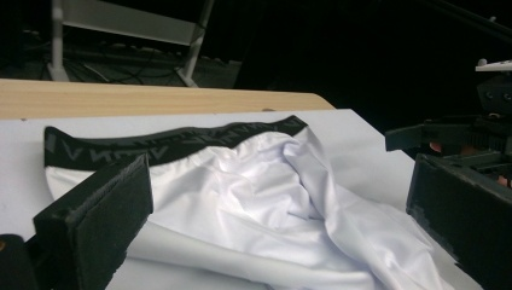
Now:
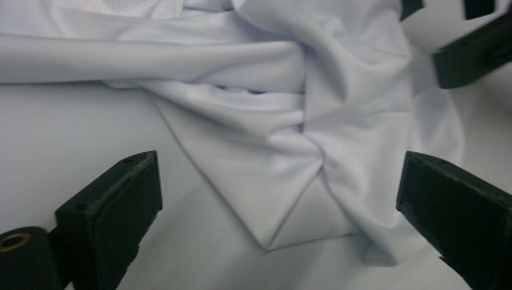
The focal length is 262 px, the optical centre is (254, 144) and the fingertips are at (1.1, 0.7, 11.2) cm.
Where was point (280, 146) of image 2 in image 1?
out of view
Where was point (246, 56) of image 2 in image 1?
[342, 281]
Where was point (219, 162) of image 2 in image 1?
out of view
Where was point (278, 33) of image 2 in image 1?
[356, 260]
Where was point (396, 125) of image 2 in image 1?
out of view
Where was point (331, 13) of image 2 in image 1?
[386, 246]
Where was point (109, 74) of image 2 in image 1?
[257, 279]
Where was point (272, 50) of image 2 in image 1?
[357, 279]
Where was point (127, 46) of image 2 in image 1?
[273, 264]
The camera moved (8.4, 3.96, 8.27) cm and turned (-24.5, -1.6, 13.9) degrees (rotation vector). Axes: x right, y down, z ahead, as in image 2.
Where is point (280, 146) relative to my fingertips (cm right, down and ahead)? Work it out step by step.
In image 1: out of view, so can't triangulate
Depth by eye ≈ 12.9 cm
Right of the camera = (x - centre x) * depth / focal length = (280 - 254) * 12.9 / 262 = 1.3 cm
Down from the camera = (y - centre y) * depth / focal length = (146 - 144) * 12.9 / 262 = 0.1 cm
Offset = (right, down, depth) - fingertips = (1.3, 0.1, 12.9) - (1.1, 0.7, 11.2) = (0.2, -0.6, 1.7) cm
Between the fingers? no
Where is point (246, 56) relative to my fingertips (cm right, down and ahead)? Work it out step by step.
In image 1: (342, 281)
Lens distortion: small
Corrected for the turn = (342, 281) rotated by (24.5, 1.6, -13.9) degrees = (356, 137)
Parallax in x = 356 - 246 = 110 px
Pixels from centre = 356 - 254 = 102 px
Depth = (focal length * move right - pixels from centre * move ahead) / parallax = (262 * 8.4 - 102 * 8.27) / 110 = (2200.8 - 843.54) / 110 = 1357.26 / 110 = 12.3 cm
Right of the camera = (x - centre x) * depth / focal length = (246 - 254) * 12.3 / 262 = -0.4 cm
Down from the camera = (y - centre y) * depth / focal length = (56 - 144) * 12.3 / 262 = -4.1 cm
Offset = (right, down, depth) - fingertips = (-0.4, -4.1, 12.3) - (1.1, 0.7, 11.2) = (-1.5, -4.8, 1.1) cm
Between the fingers? no
